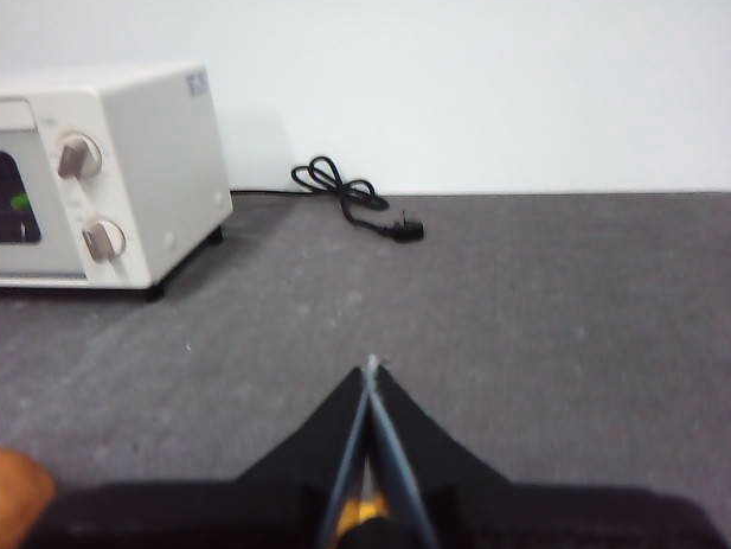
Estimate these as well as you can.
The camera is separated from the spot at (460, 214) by 70 centimeters.
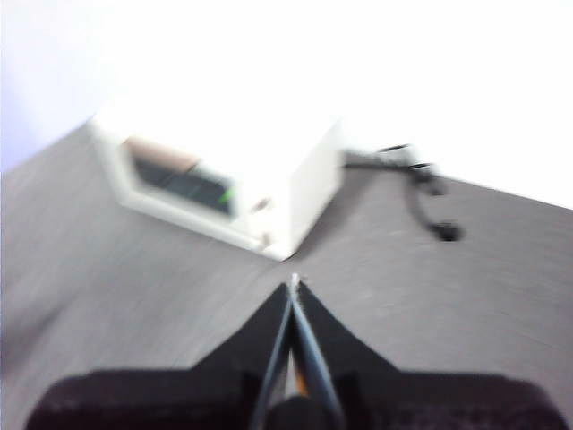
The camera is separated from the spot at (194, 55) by 93 centimeters.
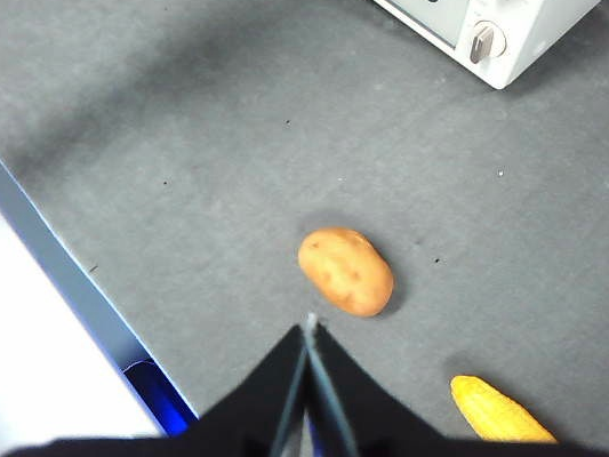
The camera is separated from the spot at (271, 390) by 9 centimeters.
